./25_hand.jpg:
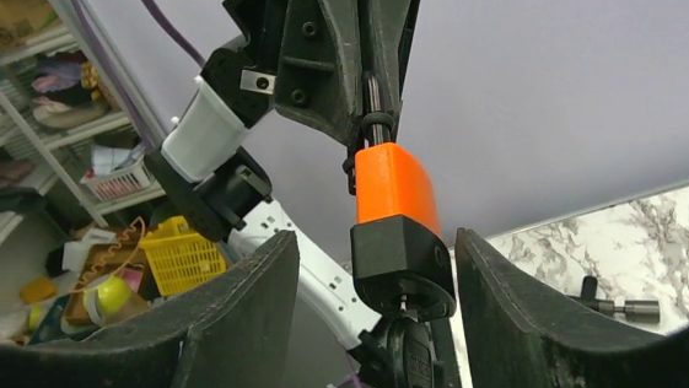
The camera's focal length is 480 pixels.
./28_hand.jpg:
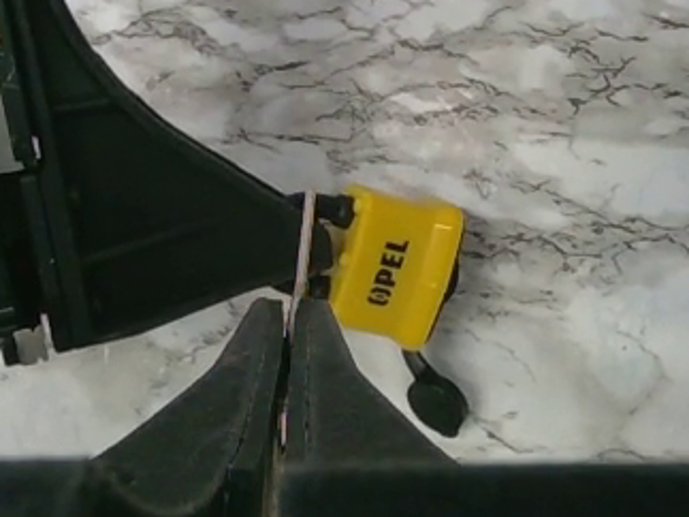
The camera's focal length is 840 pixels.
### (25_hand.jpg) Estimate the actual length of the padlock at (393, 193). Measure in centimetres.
In the real world, the longest dimension of the padlock at (393, 193) is about 4.7 cm.

